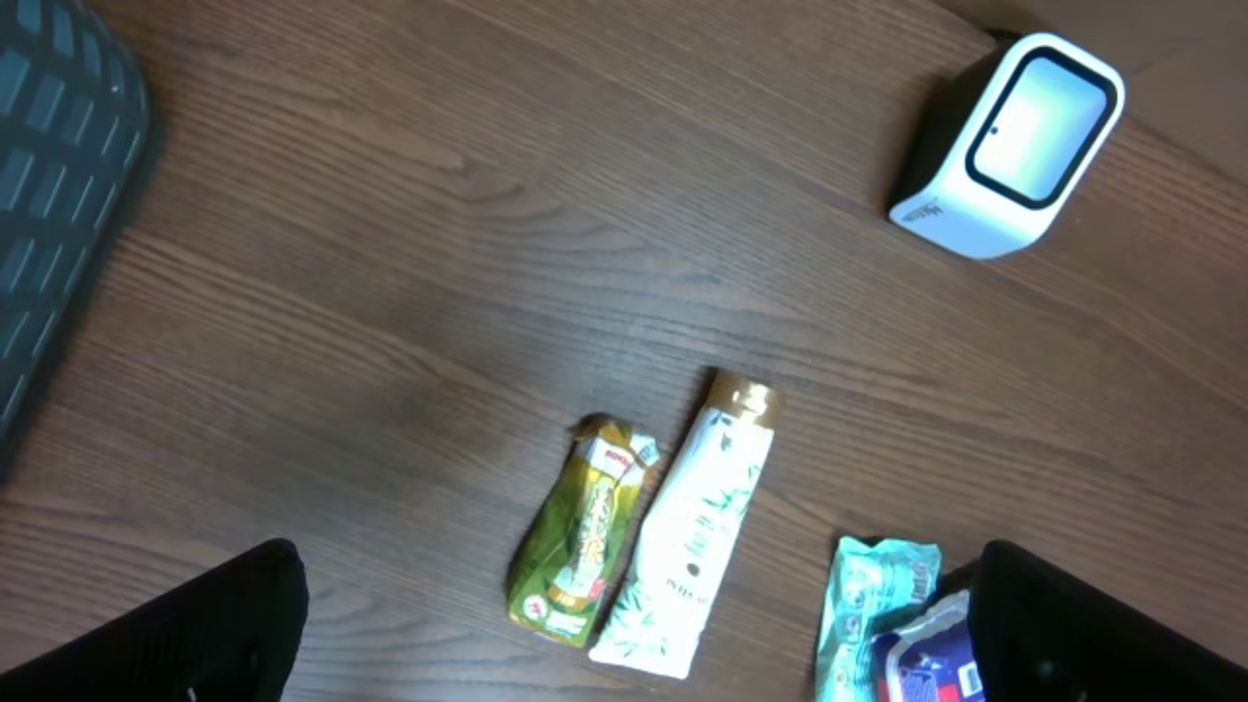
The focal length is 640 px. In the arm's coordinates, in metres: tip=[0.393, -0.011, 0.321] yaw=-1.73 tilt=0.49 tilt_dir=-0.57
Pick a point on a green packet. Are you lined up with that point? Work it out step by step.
Green packet: at (570, 548)
Spot straight below the gripper: (521, 396)
Offset right in the image ≈ 0.028 m
Offset up in the image ≈ -0.089 m
Image right, in the arm's axes = (cos(yaw), sin(yaw)) = (cos(-1.73), sin(-1.73)) = (-0.159, -0.987)
Image up, in the arm's axes = (-sin(yaw), cos(yaw)) = (0.987, -0.159)
Move = offset right * image right + offset up * image up = 0.028 * (-0.159, -0.987) + (-0.089) * (0.987, -0.159) = (-0.092, -0.013) m
Goal = tip + move = (0.393, -0.011) + (-0.092, -0.013) = (0.301, -0.024) m
Distance to move = sqrt((-0.092)^2 + (-0.013)^2) = 0.093 m
Lined up (within 0.02 m)? 0.093 >= 0.02, so no
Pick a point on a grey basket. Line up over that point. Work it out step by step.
Grey basket: at (75, 104)
Spot straight below the gripper: (521, 396)
Offset right in the image ≈ -0.206 m
Offset up in the image ≈ 0.141 m
Image right, in the arm's axes = (cos(yaw), sin(yaw)) = (cos(-1.73), sin(-1.73)) = (-0.159, -0.987)
Image up, in the arm's axes = (-sin(yaw), cos(yaw)) = (0.987, -0.159)
Move = offset right * image right + offset up * image up = -0.206 * (-0.159, -0.987) + 0.141 * (0.987, -0.159) = (0.172, 0.181) m
Goal = tip + move = (0.393, -0.011) + (0.172, 0.181) = (0.565, 0.170) m
Distance to move = sqrt(0.172^2 + 0.181^2) = 0.250 m
Lined up before moving (within 0.02 m)? 0.250 >= 0.02, so no
